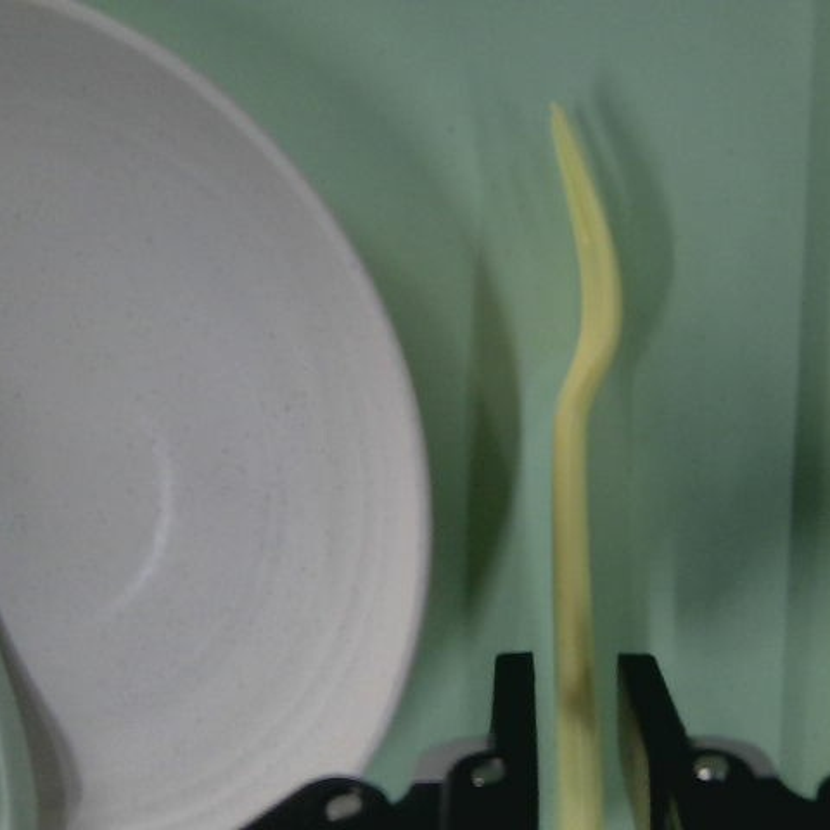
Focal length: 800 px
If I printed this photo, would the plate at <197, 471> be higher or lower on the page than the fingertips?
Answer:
The plate at <197, 471> is higher in the photo.
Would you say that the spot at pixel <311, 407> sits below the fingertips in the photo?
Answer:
No.
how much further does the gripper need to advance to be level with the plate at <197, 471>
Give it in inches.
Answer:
Looks like 0.8 inches.
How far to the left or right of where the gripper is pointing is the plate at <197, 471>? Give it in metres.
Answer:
Estimate: 0.082 metres to the left.
